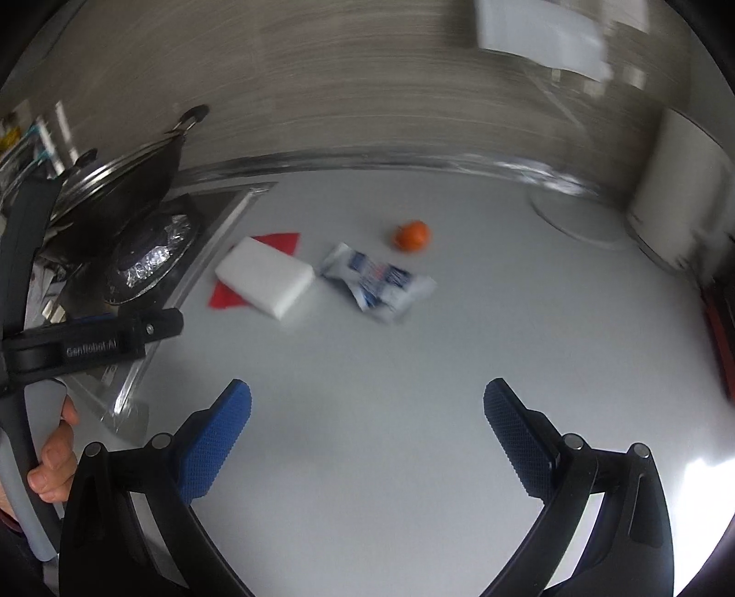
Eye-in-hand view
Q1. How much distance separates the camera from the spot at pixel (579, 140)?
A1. 0.310 metres.

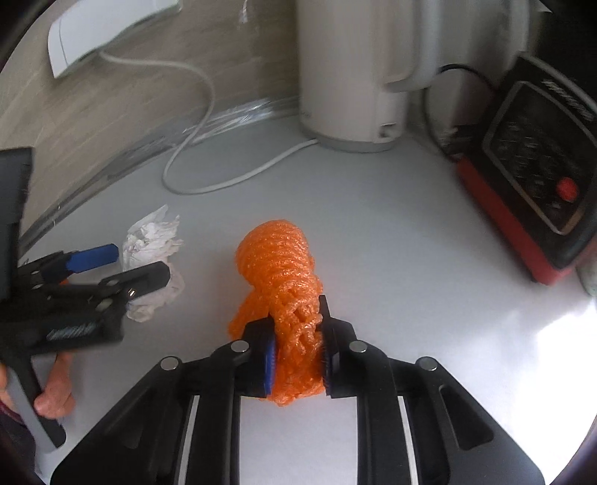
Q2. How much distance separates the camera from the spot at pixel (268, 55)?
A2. 0.253 metres.

